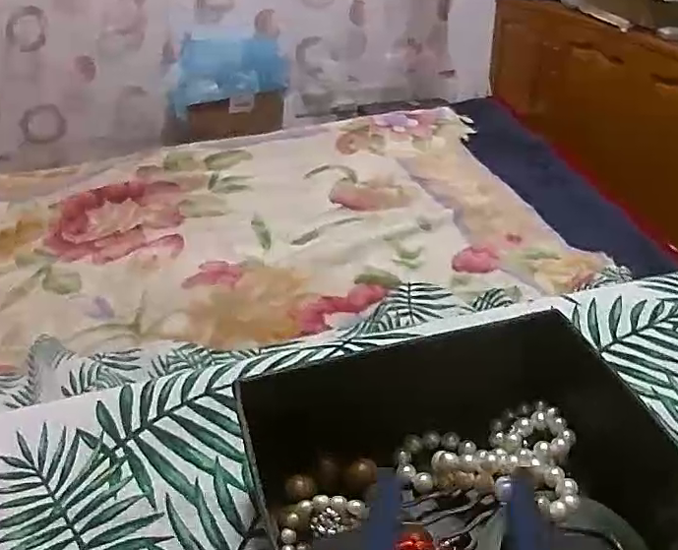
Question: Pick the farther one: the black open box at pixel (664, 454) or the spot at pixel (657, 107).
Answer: That would be the spot at pixel (657, 107).

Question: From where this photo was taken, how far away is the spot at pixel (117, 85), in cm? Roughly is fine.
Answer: Approximately 182 cm.

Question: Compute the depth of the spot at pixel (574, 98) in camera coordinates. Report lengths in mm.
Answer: Depth: 1763 mm.

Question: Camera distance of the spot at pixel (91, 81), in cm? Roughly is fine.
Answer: The camera is 178 cm from the spot at pixel (91, 81).

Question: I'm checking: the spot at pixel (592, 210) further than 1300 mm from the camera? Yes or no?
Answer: no

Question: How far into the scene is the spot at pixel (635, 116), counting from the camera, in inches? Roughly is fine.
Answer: The spot at pixel (635, 116) sits about 60 in away.

